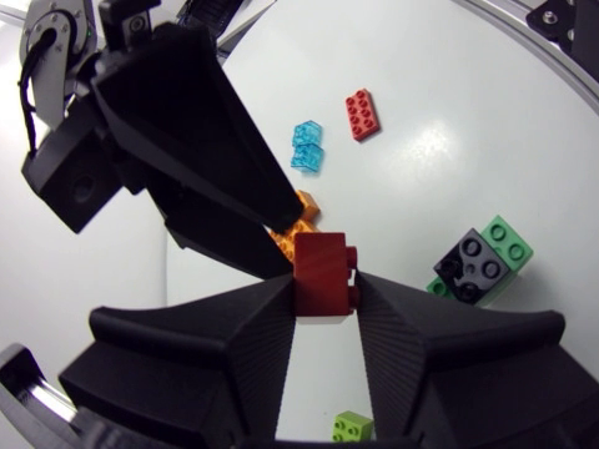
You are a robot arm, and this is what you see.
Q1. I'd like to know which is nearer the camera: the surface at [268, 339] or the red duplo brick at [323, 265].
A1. The surface at [268, 339]

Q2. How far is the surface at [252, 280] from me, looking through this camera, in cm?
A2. About 41.5 cm

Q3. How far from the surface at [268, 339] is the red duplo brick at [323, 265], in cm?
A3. About 4.8 cm

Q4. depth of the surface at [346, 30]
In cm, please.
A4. About 37.5 cm

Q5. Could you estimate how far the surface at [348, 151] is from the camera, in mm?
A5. About 312 mm

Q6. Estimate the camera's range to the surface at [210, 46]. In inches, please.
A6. About 3.6 in

